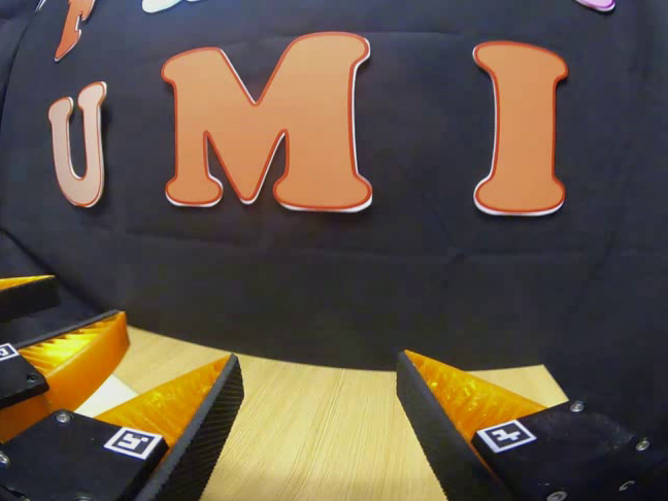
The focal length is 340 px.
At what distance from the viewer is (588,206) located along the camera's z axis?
406 mm

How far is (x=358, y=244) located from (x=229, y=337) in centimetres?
35.8

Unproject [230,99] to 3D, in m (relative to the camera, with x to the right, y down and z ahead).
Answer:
(-0.155, -0.257, 0.434)

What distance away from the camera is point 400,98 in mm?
402

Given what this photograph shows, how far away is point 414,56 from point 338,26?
12.5cm

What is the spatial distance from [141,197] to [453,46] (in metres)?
0.595

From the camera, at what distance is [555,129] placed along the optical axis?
14.81 inches

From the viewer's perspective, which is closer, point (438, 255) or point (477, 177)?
point (477, 177)

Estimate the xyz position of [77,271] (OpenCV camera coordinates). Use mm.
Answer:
(-632, 81, 643)

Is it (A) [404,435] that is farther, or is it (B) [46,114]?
(B) [46,114]

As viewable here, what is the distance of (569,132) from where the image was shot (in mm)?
373

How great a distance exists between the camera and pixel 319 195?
464 mm

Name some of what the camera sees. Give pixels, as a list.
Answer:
- suitcase [106,397]

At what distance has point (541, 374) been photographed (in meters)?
0.530

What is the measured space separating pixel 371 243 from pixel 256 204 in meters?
0.187

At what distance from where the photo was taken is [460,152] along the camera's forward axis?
416mm

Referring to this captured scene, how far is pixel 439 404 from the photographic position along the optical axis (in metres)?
0.104

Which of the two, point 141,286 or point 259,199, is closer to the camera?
point 259,199
